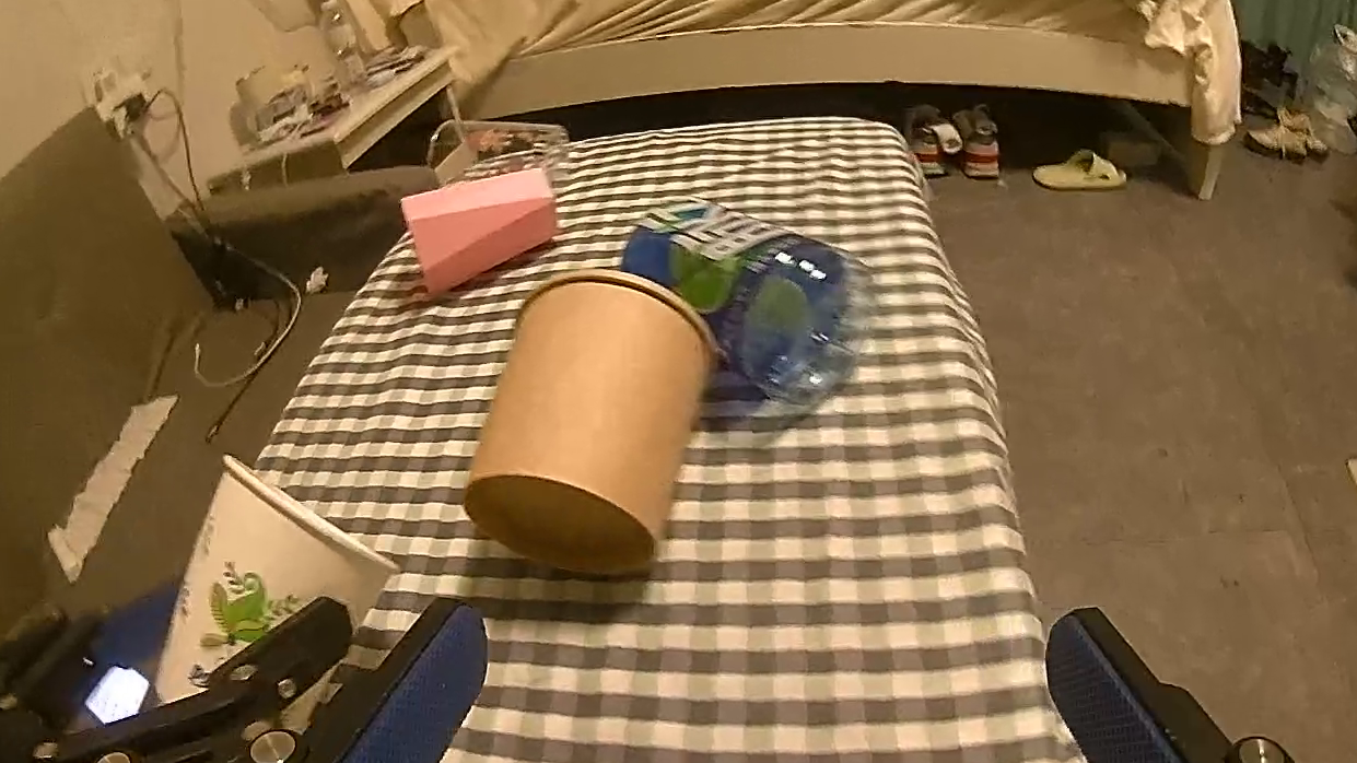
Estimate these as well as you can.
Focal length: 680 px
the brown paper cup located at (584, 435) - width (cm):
7.1
